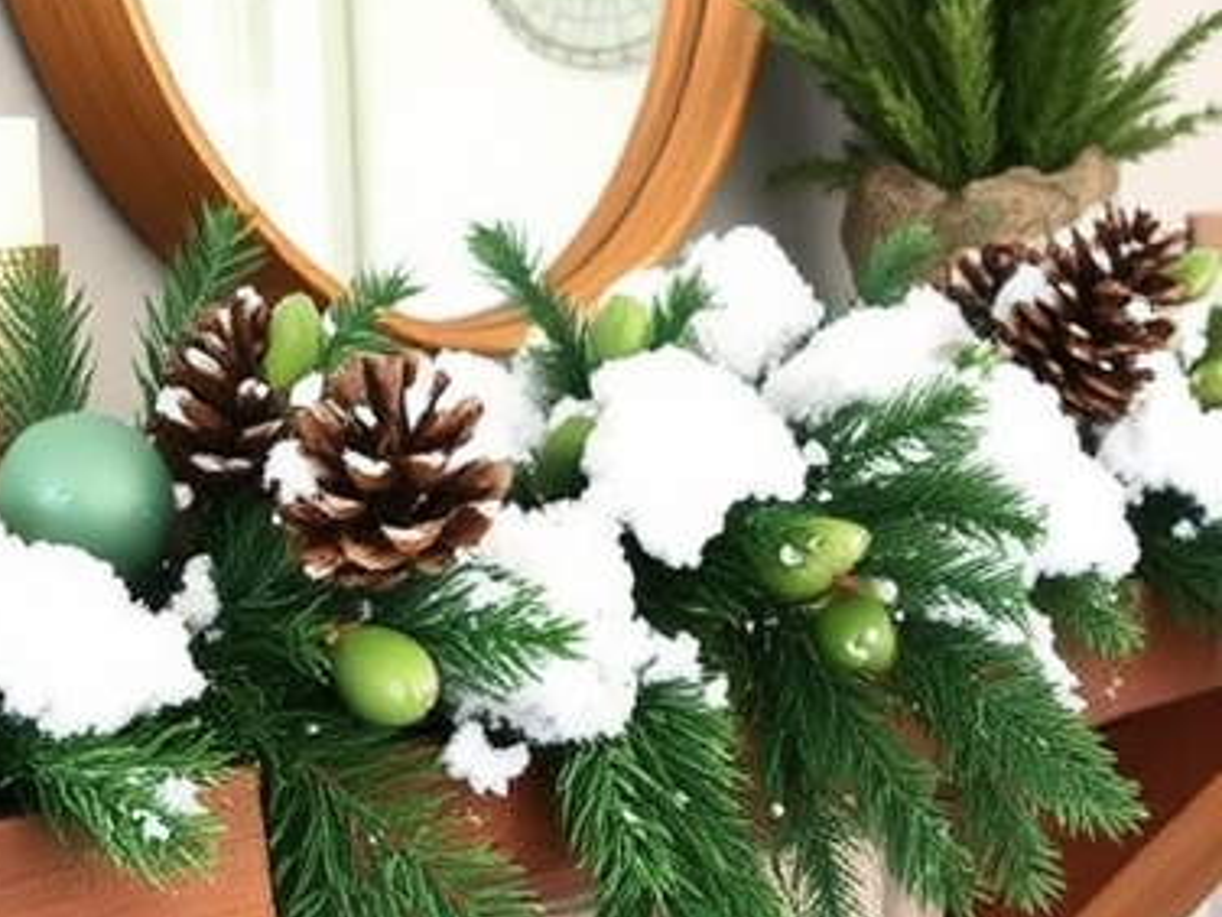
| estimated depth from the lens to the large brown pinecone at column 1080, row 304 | 5.9ft |
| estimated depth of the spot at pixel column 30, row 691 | 4.6ft |
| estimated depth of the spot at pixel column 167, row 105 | 5.8ft |
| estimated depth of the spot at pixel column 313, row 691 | 5.0ft |
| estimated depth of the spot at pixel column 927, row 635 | 5.4ft |
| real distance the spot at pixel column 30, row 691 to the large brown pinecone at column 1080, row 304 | 2.1ft |
